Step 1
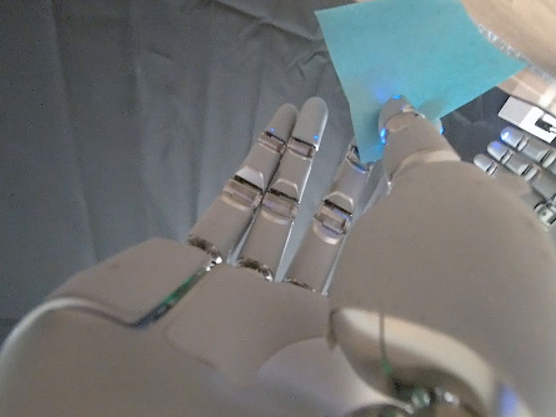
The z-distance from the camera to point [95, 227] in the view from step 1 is 631 millimeters.
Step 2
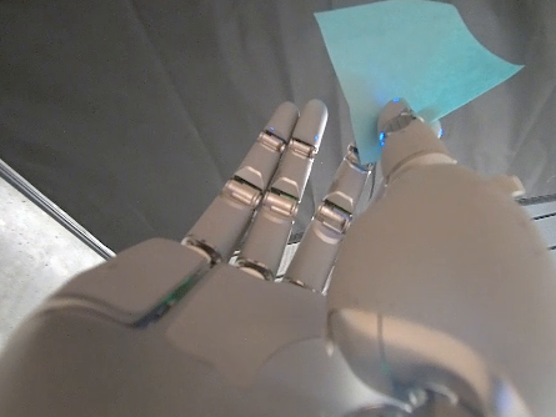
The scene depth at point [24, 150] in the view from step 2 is 613 millimeters.
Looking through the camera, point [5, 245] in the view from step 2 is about 730 millimeters away.
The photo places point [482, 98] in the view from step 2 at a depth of 543 millimeters.
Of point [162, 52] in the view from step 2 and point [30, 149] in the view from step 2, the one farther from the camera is point [30, 149] in the view from step 2.
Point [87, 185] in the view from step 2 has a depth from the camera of 683 millimeters.
